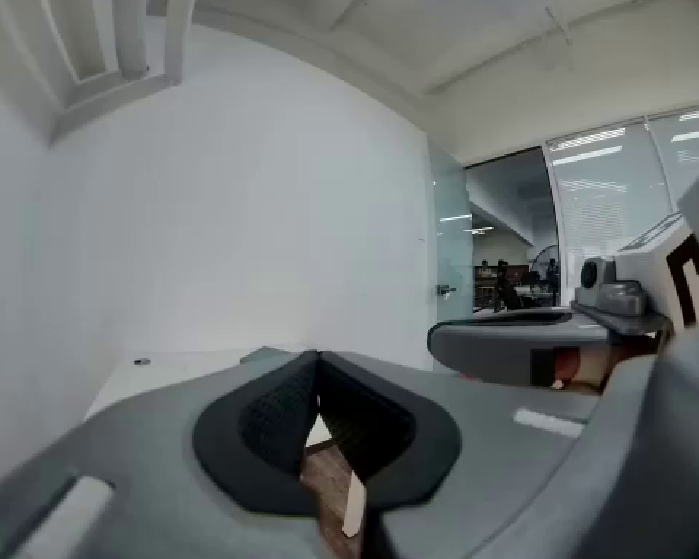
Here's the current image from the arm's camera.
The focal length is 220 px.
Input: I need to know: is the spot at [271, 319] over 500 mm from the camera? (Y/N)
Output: Y
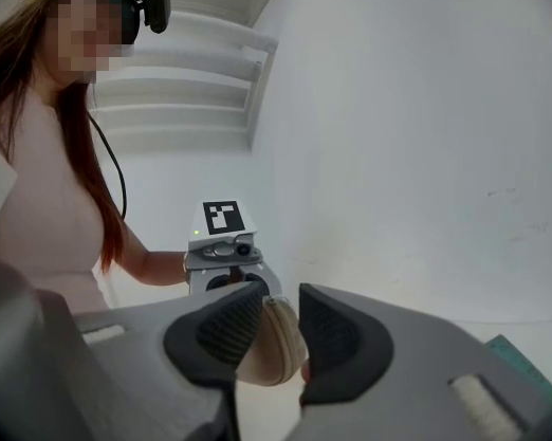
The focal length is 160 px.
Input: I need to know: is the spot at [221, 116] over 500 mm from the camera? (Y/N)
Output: Y
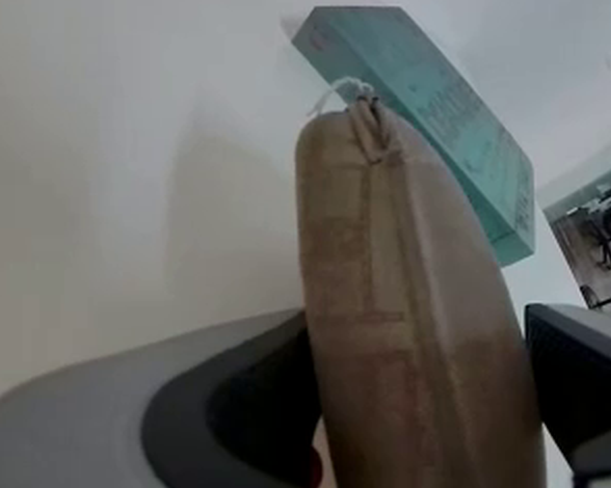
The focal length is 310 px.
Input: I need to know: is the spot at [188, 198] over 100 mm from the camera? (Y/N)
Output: Y
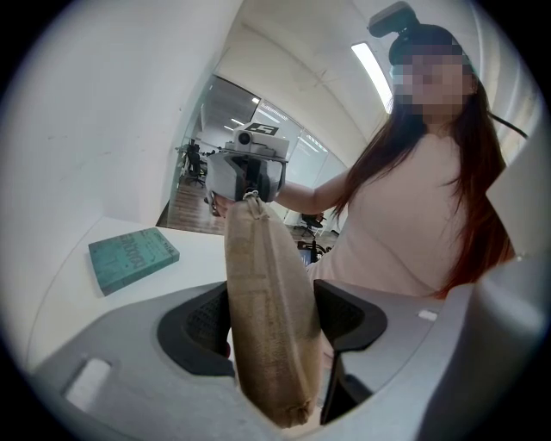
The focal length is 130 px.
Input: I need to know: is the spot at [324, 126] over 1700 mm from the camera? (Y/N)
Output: Y
